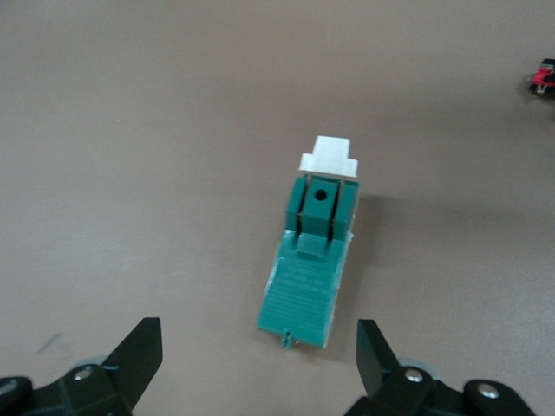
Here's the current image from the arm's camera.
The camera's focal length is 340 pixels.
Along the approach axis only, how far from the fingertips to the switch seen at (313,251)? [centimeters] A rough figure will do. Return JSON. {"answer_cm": 6}
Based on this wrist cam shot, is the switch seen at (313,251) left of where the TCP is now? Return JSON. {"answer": false}
